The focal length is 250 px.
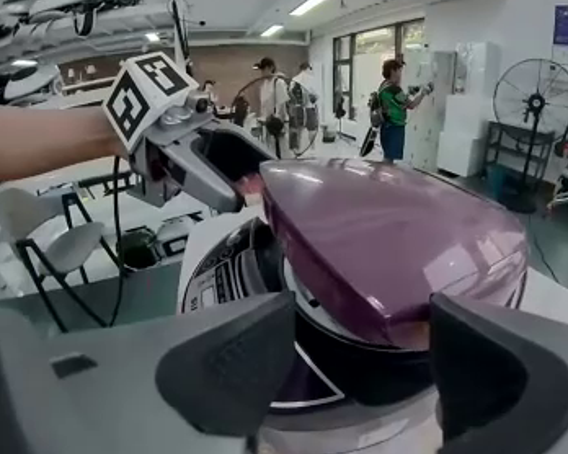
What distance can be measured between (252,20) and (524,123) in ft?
17.802

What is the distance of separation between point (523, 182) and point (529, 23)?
1.891m

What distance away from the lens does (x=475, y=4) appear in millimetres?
1652

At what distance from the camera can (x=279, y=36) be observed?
4.777 meters

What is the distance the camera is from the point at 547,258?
3.775 feet

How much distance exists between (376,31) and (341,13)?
0.862 m

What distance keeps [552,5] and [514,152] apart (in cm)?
180.6

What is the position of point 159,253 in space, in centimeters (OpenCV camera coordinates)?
(-102.0, 23.7, 208.0)

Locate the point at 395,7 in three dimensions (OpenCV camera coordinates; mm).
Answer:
(1621, -3639, 2795)

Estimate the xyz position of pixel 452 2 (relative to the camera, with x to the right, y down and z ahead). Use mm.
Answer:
(2081, -3025, 1920)

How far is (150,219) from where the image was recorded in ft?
5.701

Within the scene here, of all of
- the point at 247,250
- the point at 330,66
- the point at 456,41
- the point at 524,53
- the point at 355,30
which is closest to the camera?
the point at 247,250

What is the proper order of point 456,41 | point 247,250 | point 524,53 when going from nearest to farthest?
point 247,250, point 524,53, point 456,41

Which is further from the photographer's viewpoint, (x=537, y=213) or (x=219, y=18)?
(x=219, y=18)

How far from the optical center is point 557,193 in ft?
5.115

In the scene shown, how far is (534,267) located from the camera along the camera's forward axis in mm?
1151

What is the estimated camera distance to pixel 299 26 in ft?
14.592

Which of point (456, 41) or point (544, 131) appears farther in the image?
point (456, 41)

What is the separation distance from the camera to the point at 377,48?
3.793 metres

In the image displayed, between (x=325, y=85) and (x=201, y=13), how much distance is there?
10.003 feet

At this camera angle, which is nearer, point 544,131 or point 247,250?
point 247,250

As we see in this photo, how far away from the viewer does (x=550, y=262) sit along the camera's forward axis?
3.683ft

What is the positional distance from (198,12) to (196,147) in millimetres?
5552
